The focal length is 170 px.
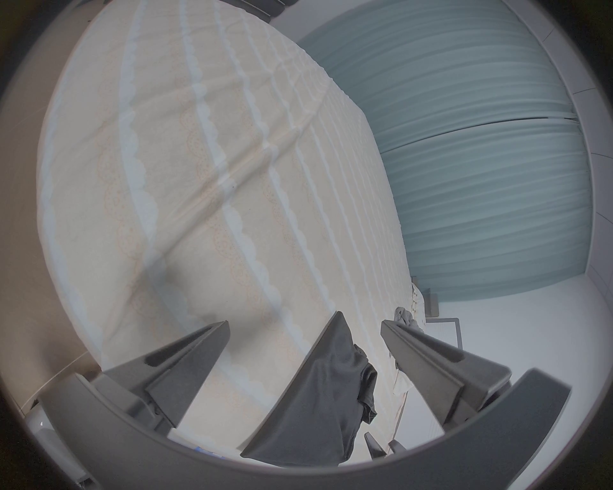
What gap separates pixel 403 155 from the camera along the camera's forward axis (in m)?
1.17

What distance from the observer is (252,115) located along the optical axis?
0.17 metres

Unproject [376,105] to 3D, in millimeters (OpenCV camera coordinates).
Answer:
(615, -1212, 1095)

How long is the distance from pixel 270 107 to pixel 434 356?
0.30 meters

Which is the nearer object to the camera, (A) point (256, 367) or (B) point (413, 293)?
(A) point (256, 367)

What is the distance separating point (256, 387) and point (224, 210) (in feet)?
0.56

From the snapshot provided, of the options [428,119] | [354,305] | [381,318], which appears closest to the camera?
[354,305]

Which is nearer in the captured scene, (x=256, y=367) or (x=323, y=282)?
(x=256, y=367)

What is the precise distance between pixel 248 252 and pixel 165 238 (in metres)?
0.07

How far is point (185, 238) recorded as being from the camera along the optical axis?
105 mm

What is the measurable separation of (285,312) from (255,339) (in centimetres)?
4.6

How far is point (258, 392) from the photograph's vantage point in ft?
0.41

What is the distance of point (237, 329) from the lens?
127mm

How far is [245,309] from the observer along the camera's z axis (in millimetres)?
137

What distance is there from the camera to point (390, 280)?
59.9cm

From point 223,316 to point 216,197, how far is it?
10.0 centimetres

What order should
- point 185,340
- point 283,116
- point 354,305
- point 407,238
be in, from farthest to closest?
point 407,238 → point 354,305 → point 283,116 → point 185,340

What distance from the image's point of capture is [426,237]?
134.5cm

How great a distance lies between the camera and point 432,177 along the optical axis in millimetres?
1120

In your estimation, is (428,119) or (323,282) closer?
(323,282)

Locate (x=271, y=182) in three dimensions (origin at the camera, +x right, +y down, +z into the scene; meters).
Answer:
(-0.039, -0.073, 0.183)

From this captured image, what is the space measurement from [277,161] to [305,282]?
0.512ft

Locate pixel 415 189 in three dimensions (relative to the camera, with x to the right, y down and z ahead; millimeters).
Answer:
(954, -490, 1236)
